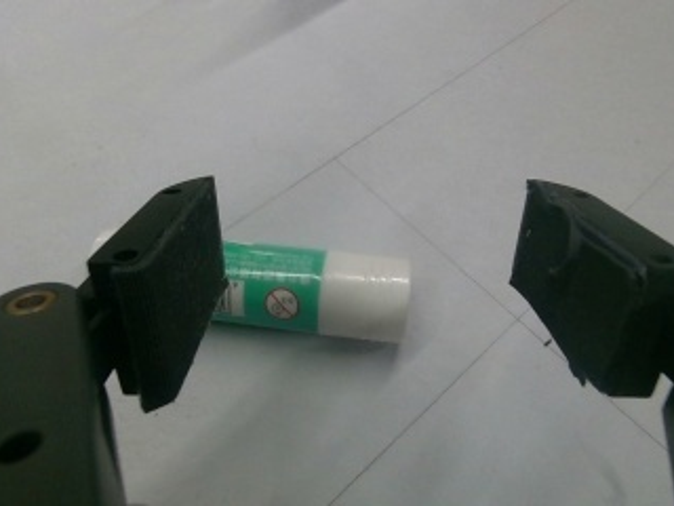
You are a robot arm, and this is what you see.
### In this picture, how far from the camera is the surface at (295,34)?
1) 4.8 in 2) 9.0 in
2

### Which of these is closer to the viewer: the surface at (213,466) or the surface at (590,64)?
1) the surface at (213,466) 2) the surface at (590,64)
1

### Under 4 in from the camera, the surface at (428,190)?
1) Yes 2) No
2

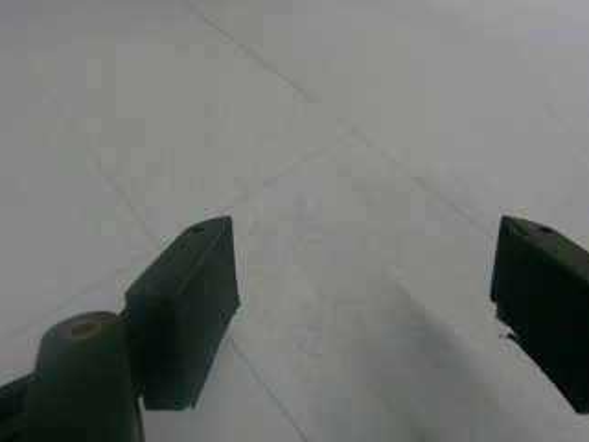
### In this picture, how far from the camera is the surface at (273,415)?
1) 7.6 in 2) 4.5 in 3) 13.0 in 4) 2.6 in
2

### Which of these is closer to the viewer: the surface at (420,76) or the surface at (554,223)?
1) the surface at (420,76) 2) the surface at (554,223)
2

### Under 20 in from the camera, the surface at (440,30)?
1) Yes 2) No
1

